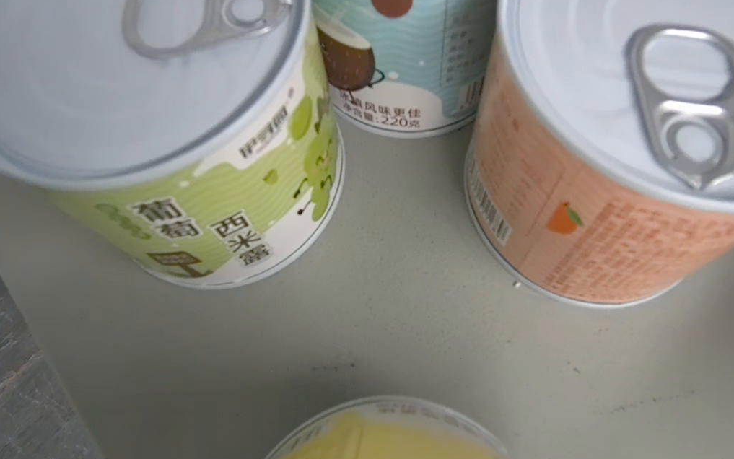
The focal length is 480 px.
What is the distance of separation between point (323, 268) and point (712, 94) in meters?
0.102

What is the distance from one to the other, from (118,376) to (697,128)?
5.86 inches

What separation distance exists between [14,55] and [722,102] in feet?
0.451

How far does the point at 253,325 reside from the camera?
0.139 m

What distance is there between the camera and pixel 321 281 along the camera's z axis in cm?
14.2

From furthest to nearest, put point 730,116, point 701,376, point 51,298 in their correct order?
point 51,298, point 701,376, point 730,116

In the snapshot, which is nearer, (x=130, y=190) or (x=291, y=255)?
(x=130, y=190)

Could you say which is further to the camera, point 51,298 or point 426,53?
point 51,298

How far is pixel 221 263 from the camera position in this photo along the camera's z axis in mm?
128

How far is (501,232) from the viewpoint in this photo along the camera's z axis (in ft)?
0.418

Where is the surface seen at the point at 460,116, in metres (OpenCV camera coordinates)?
(0.030, -0.034, 0.153)

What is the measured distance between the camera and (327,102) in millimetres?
123

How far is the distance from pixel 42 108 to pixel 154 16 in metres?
0.027

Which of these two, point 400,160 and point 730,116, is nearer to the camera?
point 730,116

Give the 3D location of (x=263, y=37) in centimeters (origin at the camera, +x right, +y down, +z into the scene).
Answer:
(-2.1, -3.6, 9.9)

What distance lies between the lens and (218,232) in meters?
0.113

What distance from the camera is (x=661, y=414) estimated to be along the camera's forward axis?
0.121m

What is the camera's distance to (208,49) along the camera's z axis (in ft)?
0.325

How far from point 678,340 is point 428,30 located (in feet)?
0.335

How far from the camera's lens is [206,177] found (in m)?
0.096

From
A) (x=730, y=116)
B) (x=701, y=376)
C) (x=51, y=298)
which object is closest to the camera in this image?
(x=730, y=116)

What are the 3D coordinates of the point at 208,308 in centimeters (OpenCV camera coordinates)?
(-4.5, 2.1, 14.2)

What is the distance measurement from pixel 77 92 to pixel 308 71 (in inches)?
1.76
